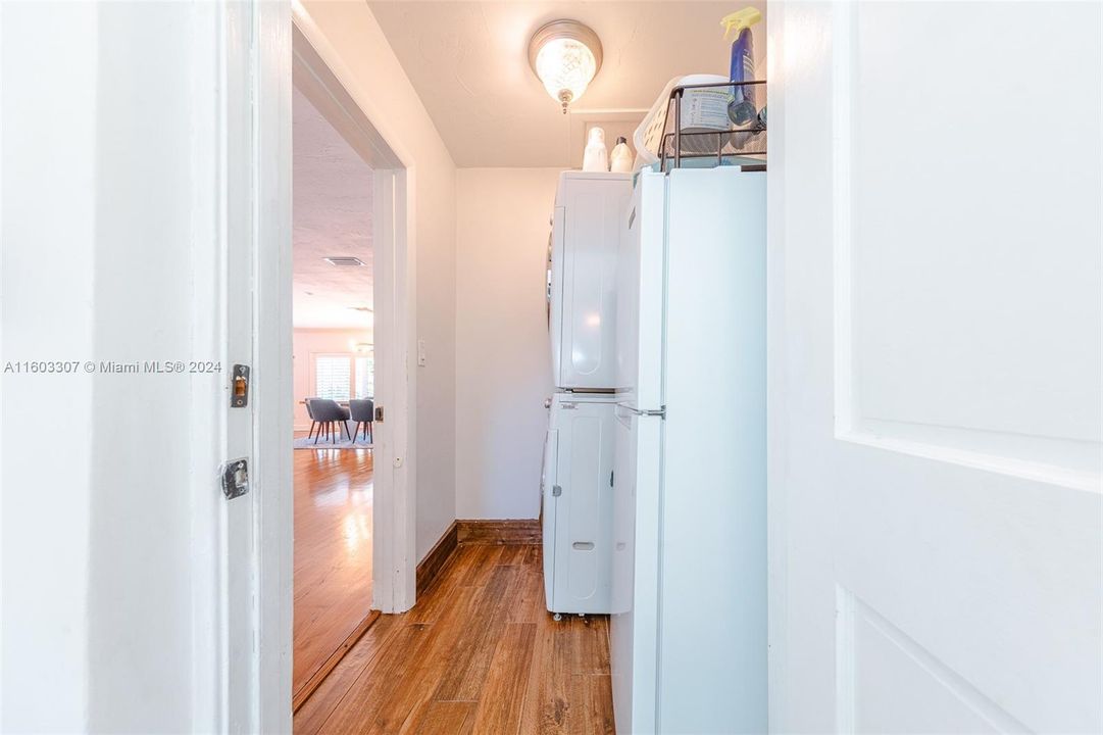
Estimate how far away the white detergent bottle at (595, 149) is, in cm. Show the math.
Opposite edges: (595, 126), (595, 172)
Actual size ≈ 20.8 cm
Apparent size = 172 − 126 = 46 px
Focal length ≈ 430 px
Distance from the camera = focal length × actual size ÷ apparent size = 430 × 20.8 ÷ 46 = 194.4 cm
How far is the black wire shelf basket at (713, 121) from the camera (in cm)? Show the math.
Opposite edges: (660, 131), (766, 131)
Actual size ≈ 26.3 cm
Apparent size = 766 − 660 = 106 px
Distance from the camera = focal length × actual size ÷ apparent size = 430 × 26.3 ÷ 106 = 106.7 cm
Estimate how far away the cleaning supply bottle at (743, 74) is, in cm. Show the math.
Opposite edges: (741, 9), (739, 126)
Actual size ≈ 28.9 cm
Apparent size = √((741 − 739)² + (126 − 9)²) = 117 px
Distance from the camera = focal length × actual size ÷ apparent size = 430 × 28.9 ÷ 117 = 106.2 cm
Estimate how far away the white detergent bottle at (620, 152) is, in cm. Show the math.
Opposite edges: (621, 136), (621, 172)
Actual size ≈ 16.5 cm
Apparent size = 172 − 136 = 36 px
Distance from the camera = focal length × actual size ÷ apparent size = 430 × 16.5 ÷ 36 = 197.1 cm
